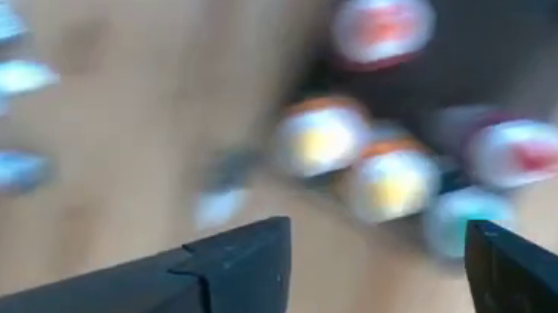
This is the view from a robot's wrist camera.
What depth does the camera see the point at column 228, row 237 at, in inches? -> The point at column 228, row 237 sits about 4 inches away.
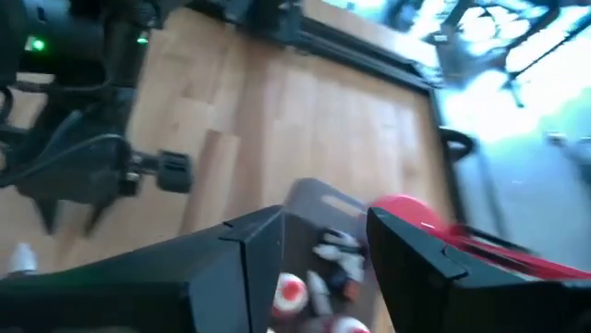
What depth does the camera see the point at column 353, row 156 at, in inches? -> The point at column 353, row 156 sits about 19 inches away.
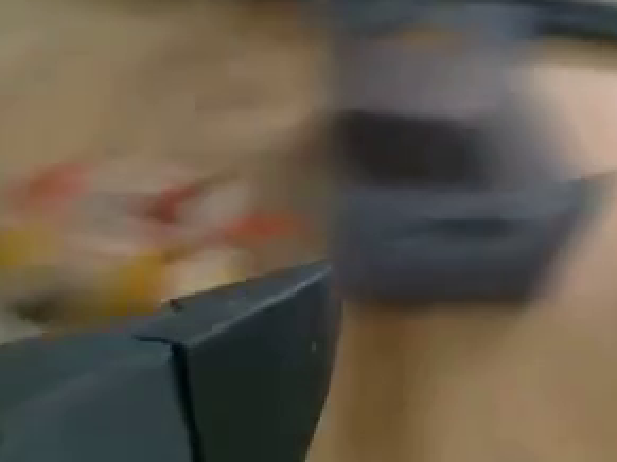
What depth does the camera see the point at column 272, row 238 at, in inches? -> The point at column 272, row 238 sits about 15 inches away.
